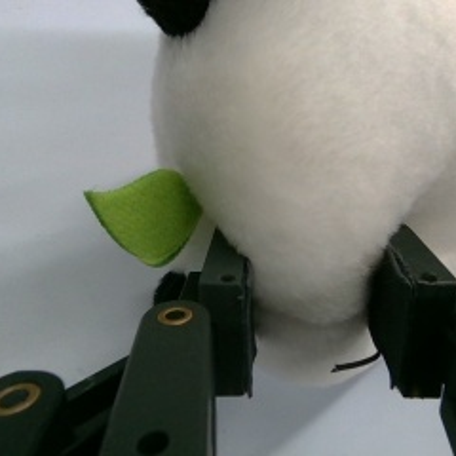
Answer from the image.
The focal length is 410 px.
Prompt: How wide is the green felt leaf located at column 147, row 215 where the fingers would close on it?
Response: 2.0 cm.

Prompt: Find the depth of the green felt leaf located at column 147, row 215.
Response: 9.0 cm.

